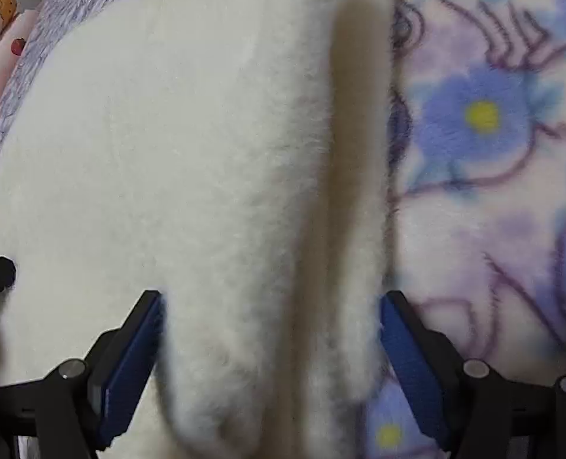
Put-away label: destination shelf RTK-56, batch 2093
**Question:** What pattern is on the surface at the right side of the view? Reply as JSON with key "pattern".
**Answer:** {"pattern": "floral"}

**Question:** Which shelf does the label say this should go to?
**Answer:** It should go to shelf RTK-56.

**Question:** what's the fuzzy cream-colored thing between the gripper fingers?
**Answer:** a folded piece of plush fabric

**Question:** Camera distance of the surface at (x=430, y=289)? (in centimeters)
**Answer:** 11.1

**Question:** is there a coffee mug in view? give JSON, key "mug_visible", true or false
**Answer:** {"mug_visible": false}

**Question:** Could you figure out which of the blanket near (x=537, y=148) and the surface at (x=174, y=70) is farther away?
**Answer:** surface at (x=174, y=70)

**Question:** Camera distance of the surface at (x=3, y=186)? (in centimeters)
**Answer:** 19.4

